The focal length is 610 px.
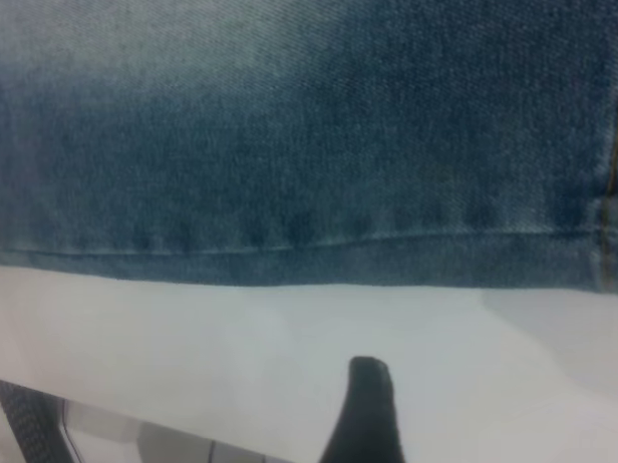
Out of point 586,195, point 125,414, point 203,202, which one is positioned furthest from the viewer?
point 125,414

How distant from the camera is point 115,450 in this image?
0.975ft

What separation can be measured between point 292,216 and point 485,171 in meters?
0.058

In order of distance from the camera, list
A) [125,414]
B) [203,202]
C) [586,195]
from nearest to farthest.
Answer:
[586,195]
[203,202]
[125,414]

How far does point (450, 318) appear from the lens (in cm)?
17.8

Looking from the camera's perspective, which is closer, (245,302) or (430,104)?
(430,104)

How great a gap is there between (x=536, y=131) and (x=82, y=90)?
149mm

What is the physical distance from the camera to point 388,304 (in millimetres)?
187

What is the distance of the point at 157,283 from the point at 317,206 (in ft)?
0.294

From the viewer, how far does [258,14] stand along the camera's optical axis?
17.1 centimetres

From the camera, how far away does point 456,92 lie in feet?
0.501

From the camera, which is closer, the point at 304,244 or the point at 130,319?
the point at 304,244

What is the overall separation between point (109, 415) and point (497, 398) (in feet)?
0.618

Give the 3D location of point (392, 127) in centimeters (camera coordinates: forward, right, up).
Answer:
(16.4, 2.2, 2.8)

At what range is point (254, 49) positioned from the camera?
0.175 m

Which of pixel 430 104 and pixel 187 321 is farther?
pixel 187 321

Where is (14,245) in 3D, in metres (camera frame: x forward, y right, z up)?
(0.266, -0.128, -0.006)

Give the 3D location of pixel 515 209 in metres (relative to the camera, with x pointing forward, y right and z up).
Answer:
(0.153, 0.051, 0.005)

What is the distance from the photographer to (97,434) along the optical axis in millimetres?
300

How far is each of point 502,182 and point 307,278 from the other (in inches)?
2.66

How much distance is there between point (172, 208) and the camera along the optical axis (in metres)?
0.205

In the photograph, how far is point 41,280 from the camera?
27.9 cm

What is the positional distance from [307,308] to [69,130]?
107mm
